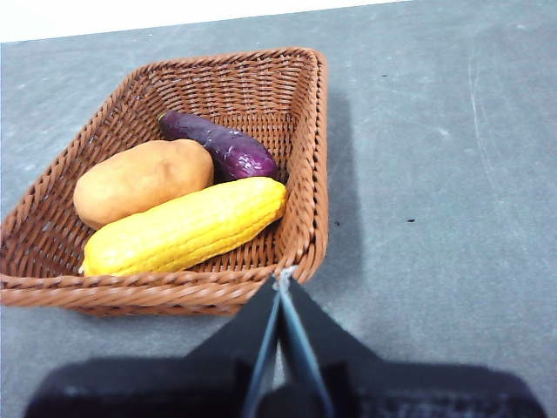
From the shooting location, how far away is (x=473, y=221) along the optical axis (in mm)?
275

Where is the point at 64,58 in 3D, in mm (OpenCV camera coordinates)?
(-360, -243, 642)

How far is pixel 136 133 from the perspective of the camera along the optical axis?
0.354 metres

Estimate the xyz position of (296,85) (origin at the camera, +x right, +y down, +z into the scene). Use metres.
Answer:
(0.011, -0.120, 0.386)

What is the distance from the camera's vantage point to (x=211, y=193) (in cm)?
25.0

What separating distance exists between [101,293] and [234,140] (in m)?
0.147

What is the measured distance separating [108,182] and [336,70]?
33.7 centimetres

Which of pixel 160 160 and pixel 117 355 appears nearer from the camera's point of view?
pixel 117 355

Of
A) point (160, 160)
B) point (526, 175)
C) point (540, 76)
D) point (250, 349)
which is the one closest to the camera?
point (250, 349)

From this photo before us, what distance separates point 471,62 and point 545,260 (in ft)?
0.975

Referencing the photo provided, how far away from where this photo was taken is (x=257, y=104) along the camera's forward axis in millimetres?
402

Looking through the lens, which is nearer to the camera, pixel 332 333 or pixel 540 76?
pixel 332 333

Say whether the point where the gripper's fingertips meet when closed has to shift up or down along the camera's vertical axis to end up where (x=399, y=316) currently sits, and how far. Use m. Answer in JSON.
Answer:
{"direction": "down", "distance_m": 0.037}

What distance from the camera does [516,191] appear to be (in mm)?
292

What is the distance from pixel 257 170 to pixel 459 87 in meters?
0.265

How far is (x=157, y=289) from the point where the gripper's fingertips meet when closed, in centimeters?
7.7

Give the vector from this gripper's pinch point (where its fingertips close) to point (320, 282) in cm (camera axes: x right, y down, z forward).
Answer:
(2.3, 2.2, 11.8)

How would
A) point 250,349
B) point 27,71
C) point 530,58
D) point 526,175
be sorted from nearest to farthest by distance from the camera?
point 250,349 < point 526,175 < point 530,58 < point 27,71

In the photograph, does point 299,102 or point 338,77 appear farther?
point 338,77

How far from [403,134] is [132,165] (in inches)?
9.47

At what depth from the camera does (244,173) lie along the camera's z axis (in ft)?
0.910

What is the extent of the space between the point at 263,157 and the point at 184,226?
3.24 inches

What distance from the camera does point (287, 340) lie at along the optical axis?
0.349 ft

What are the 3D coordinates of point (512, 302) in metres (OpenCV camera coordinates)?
(0.129, 0.054, 0.225)

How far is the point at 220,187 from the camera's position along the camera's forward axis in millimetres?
255

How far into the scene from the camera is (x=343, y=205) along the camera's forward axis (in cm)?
30.3

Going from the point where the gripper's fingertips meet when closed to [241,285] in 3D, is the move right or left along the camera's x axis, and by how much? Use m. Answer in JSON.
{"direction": "left", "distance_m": 0.020}
